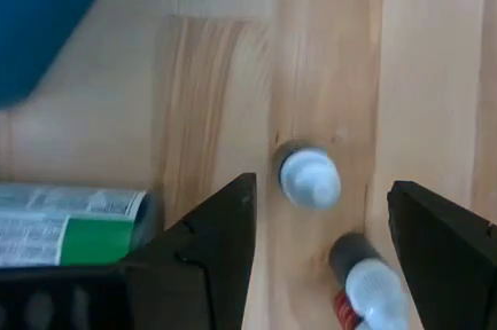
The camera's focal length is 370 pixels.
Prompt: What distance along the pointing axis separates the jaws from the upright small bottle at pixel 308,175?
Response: In the pointing direction, the distance still to close between the jaws and the upright small bottle at pixel 308,175 is 0.6 inches.

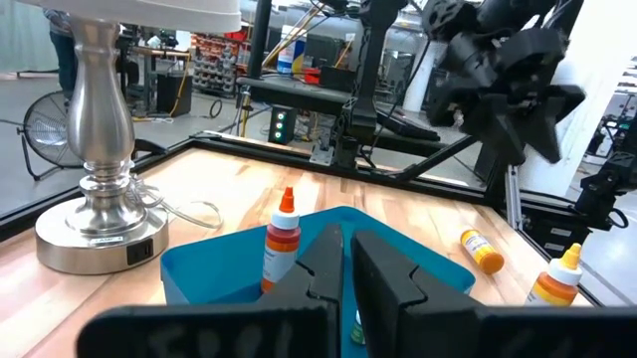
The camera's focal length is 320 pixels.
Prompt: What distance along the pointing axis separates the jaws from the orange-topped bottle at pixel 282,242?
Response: In the pointing direction, the distance still to close between the jaws and the orange-topped bottle at pixel 282,242 is 7.5 inches.

